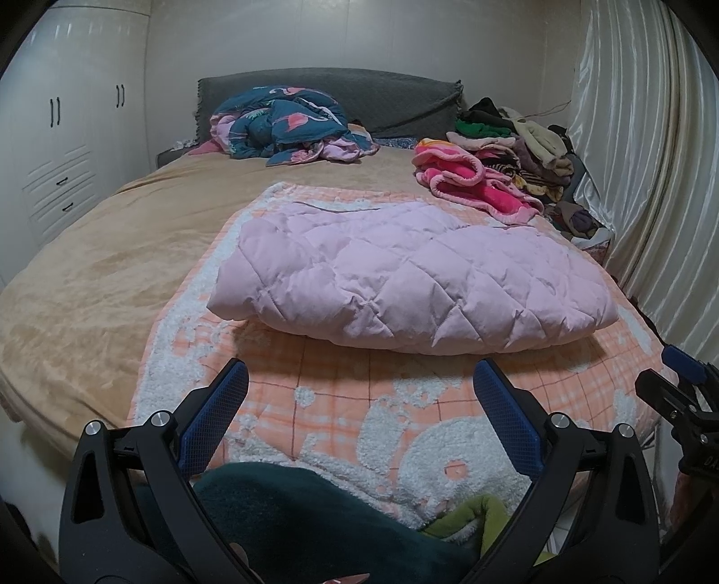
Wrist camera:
**camera to pixel column 460, row 296 distance pls
(in cm) Digits only.**
28

**Please determine whether pixel column 212, row 339 is closer to the camera than pixel column 203, row 381. Yes or no?**
No.

**How much distance lies between pixel column 460, row 296 and pixel column 478, row 492, point to point? (in cm) Digits only.**
22

**the depth at pixel column 395, row 160? (in cm) Digits only.**
136

**distance from camera to pixel column 478, row 492? (in cm) Digits only.**
21

**How far away does pixel column 574, row 243 sit from the point where this was shot? (in cm) Digits only.**
129

**How far does pixel column 198, row 427 lie from the point of view of this shot? (in cm) Digits only.**
7

**Kindly provide the distance between pixel column 212, row 339 and pixel column 574, row 243. (in cm) Digits only.**
182

